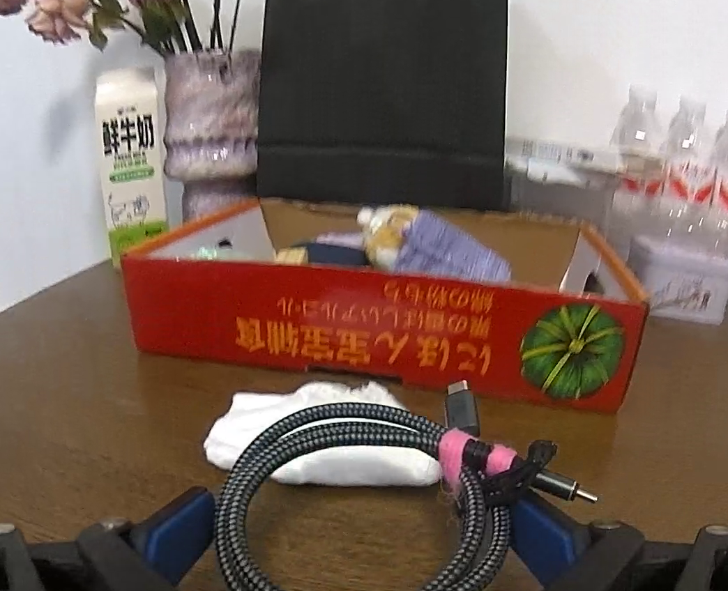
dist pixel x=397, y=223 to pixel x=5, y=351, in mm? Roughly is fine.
328
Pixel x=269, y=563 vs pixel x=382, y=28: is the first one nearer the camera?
Yep
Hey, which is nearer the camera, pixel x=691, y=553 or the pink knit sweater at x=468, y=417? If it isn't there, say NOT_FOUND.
NOT_FOUND
